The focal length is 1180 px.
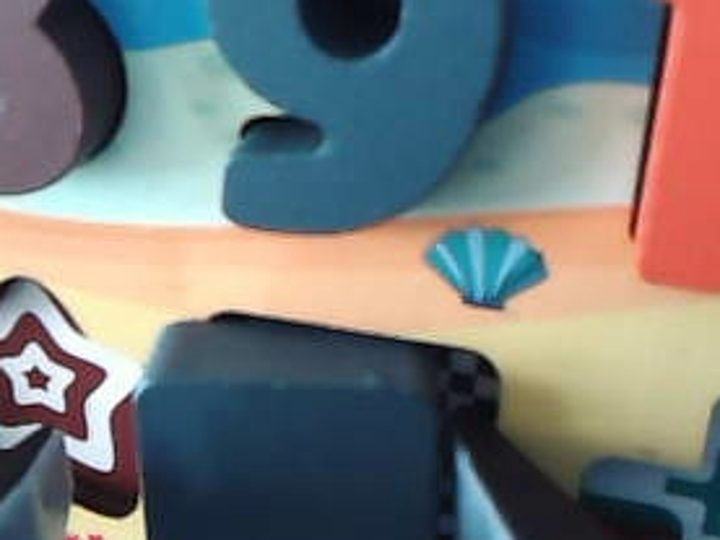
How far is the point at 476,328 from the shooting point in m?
0.140

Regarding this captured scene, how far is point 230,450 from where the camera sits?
0.135 m

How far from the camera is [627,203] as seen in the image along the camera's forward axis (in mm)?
128

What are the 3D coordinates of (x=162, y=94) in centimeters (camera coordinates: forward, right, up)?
(13.4, -2.3, 2.0)

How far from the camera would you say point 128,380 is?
0.162 metres

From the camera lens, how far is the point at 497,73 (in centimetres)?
11.6

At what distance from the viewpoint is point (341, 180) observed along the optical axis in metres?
0.124

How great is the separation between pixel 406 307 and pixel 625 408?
0.028 metres

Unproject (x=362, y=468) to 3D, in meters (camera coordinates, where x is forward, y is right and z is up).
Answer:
(0.135, 0.000, -0.023)

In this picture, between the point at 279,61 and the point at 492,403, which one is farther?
the point at 492,403

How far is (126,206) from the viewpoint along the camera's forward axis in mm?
143

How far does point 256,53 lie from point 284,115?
14mm

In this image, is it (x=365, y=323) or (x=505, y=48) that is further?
(x=365, y=323)

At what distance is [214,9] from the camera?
118mm

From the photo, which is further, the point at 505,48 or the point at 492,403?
the point at 492,403

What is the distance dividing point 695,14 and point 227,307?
6.7cm

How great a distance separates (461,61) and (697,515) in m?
0.070

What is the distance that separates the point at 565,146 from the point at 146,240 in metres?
0.052

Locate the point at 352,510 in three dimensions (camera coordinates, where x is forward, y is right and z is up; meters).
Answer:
(0.137, -0.001, -0.028)

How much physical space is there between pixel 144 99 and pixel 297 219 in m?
0.024

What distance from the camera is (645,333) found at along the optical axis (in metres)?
0.135
